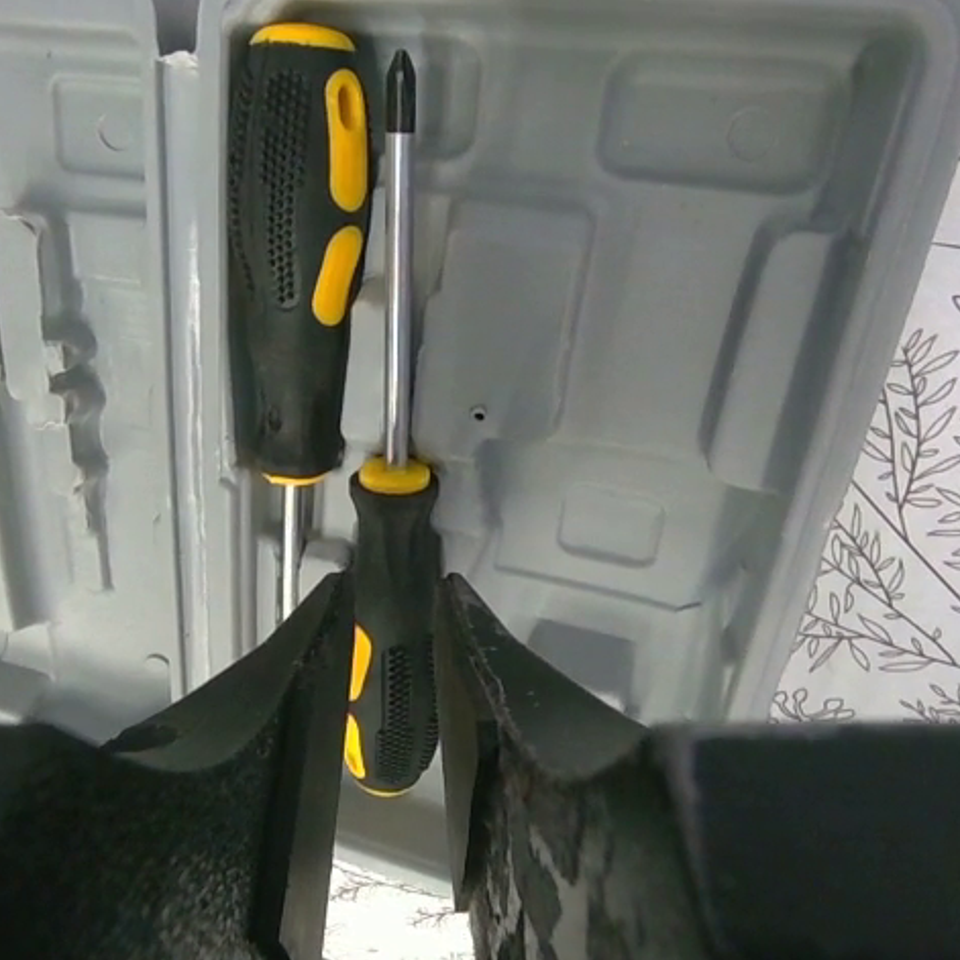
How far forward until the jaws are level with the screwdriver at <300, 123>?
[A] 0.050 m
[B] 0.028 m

[A]

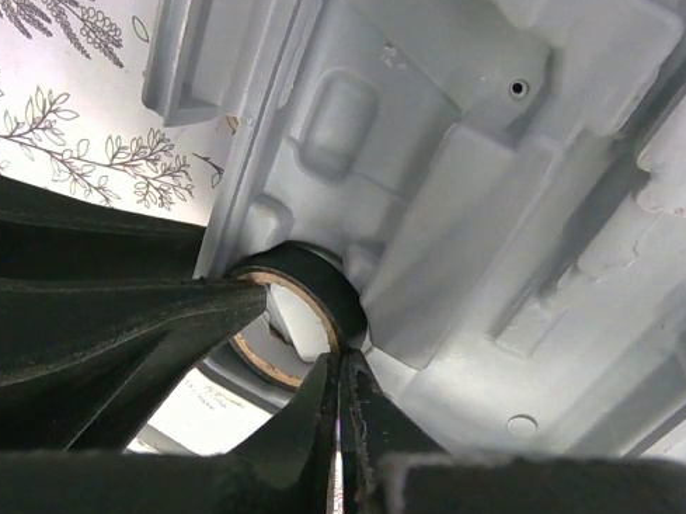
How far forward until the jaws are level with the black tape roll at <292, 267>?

0.005 m

